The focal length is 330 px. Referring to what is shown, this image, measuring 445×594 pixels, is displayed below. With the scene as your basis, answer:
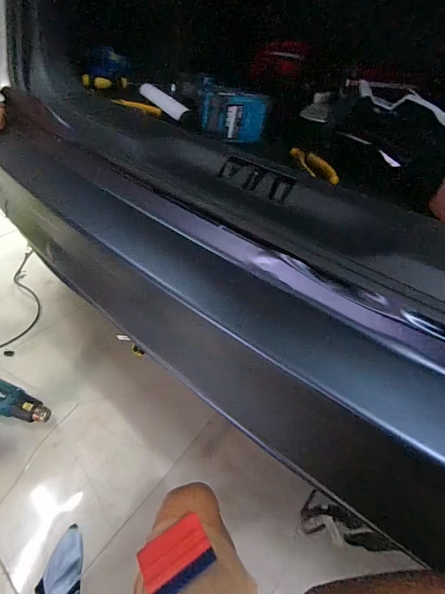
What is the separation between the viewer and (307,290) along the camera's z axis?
34.7 centimetres

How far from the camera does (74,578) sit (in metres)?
0.705

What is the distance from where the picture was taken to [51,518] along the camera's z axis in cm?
76.0

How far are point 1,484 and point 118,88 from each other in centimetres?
99.5

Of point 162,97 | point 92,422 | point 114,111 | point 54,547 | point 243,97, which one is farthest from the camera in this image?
point 92,422

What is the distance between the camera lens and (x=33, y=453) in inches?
32.74

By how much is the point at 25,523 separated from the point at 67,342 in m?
0.475

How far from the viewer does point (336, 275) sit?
32.7cm

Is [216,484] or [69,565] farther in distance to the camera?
[216,484]

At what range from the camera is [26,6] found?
54.9 centimetres

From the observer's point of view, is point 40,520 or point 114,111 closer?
point 114,111

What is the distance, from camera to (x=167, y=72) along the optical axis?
0.760 m

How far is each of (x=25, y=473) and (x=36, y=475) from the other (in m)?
0.026

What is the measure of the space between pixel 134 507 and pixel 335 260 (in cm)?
76.5

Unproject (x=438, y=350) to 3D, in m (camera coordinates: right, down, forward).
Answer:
(0.180, 0.042, 0.302)

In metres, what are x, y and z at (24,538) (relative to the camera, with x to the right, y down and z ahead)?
(-0.425, 0.506, 0.724)

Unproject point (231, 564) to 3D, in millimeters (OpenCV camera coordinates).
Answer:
(8, 397, 548)

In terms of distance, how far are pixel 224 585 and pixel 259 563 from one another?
0.337 m

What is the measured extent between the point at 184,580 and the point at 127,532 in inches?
13.67

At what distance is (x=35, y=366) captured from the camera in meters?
0.994

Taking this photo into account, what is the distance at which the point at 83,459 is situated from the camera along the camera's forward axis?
0.851 metres

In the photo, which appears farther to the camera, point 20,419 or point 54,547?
point 20,419

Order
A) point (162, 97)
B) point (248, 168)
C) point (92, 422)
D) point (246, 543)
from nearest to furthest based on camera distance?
point (248, 168) → point (162, 97) → point (246, 543) → point (92, 422)
